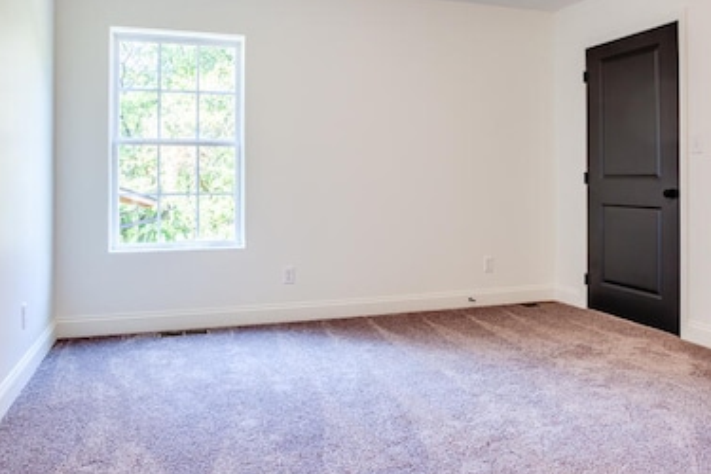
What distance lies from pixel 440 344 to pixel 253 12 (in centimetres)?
258

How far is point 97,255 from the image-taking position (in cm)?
386

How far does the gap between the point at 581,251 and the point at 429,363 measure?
194 centimetres

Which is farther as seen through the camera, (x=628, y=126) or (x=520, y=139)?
(x=520, y=139)

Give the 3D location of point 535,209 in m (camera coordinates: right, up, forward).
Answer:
(1.50, 0.24, 4.76)

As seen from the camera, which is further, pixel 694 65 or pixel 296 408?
pixel 694 65

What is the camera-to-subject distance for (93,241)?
3.85 m

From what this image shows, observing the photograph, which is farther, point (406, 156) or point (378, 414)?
point (406, 156)

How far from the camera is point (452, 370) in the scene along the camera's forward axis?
3.14 metres

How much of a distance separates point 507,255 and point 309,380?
7.58ft

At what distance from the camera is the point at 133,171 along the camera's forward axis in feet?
12.9

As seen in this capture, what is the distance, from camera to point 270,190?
4112 millimetres

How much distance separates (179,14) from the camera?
3833mm

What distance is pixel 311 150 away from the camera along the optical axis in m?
4.17

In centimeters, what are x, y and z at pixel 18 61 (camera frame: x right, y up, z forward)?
(-163, 86, 279)

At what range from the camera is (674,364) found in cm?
316

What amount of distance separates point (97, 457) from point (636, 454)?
1967 mm

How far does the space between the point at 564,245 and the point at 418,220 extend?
1.27 metres

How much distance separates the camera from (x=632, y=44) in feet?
12.5

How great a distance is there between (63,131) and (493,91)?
10.3ft

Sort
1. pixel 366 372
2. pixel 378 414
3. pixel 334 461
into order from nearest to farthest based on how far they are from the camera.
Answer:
pixel 334 461 → pixel 378 414 → pixel 366 372

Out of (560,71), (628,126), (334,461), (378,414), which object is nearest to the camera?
(334,461)

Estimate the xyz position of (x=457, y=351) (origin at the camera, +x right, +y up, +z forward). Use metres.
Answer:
(0.61, -0.66, 3.47)
